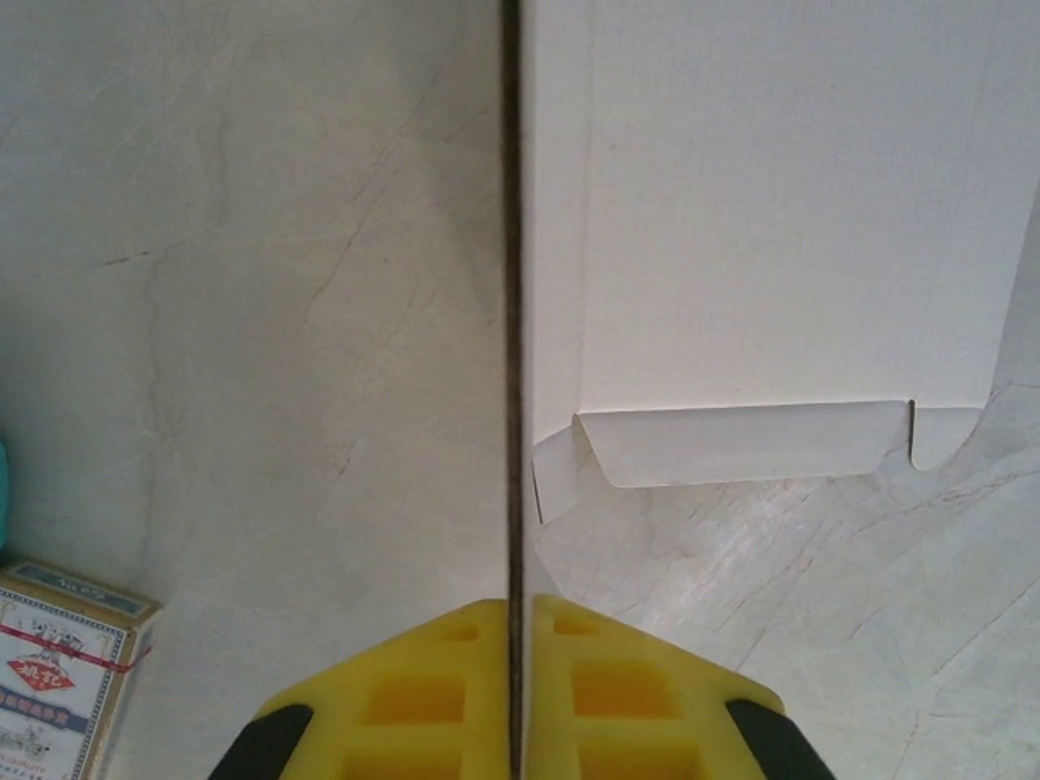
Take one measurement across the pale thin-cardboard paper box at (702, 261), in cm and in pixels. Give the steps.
True span ≈ 18.6 cm
Edge pixels: (522, 261), (1019, 261)
Apparent span = 1019 - 522 = 497 px
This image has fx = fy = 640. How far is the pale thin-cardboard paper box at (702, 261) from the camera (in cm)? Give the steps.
Distance from the camera = focal length · true span / apparent span = 640 · 18.6 / 497 = 24.0 cm
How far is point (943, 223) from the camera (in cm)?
23.1
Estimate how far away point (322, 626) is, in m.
0.259
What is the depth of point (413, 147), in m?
0.234
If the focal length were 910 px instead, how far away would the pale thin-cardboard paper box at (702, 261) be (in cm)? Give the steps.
Distance from the camera = focal length · true span / apparent span = 910 · 18.6 / 497 = 34.1 cm
